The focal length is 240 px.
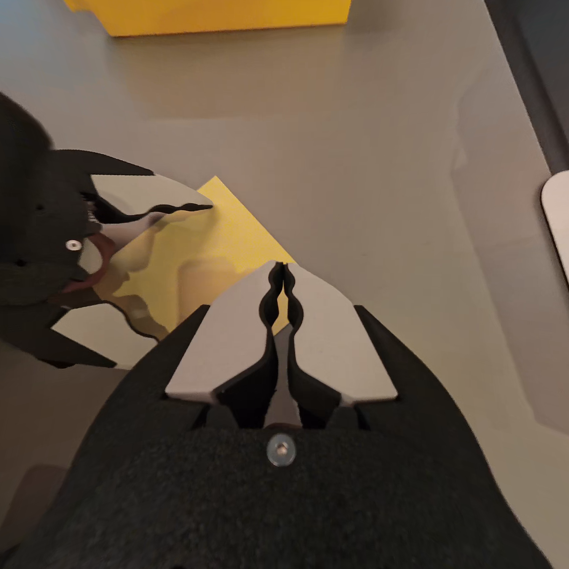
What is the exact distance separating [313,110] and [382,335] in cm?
25.2

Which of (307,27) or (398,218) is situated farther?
(307,27)

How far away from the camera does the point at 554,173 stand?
8.52 inches

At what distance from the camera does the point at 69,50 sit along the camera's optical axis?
27.1 centimetres

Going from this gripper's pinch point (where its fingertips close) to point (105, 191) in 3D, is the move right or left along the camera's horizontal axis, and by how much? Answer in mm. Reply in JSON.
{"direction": "left", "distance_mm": 113}

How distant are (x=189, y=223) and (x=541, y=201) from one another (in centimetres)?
31.5

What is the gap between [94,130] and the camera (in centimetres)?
24.9

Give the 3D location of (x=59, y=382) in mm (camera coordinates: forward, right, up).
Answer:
(201, -190, -82)

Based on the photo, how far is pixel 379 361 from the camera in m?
0.073

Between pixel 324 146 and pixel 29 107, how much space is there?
0.322m

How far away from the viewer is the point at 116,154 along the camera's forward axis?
0.243 metres

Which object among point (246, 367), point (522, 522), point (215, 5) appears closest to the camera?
point (246, 367)

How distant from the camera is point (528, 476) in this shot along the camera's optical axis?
0.566 feet

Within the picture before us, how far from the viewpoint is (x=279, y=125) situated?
0.789 ft

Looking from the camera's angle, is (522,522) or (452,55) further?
(452,55)

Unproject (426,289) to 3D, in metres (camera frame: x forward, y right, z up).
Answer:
(0.203, 0.120, -0.004)

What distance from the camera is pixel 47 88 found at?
0.262 m

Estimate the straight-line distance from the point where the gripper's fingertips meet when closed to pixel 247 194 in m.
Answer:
0.118

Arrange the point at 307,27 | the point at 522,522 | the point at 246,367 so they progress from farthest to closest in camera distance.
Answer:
the point at 307,27 > the point at 522,522 > the point at 246,367

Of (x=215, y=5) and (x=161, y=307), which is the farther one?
(x=215, y=5)

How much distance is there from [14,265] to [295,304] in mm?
140

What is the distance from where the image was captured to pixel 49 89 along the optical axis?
0.262m

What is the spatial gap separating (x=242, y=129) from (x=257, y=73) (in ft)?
0.230

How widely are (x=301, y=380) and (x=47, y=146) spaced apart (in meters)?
0.104

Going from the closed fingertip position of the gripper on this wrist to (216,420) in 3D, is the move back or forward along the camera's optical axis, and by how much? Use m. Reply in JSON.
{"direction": "back", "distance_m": 0.086}

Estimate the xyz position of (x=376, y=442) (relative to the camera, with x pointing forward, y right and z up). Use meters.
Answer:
(0.051, 0.019, -0.034)

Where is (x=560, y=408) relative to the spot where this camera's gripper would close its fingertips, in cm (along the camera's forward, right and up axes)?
(3.7, 20.9, -10.4)
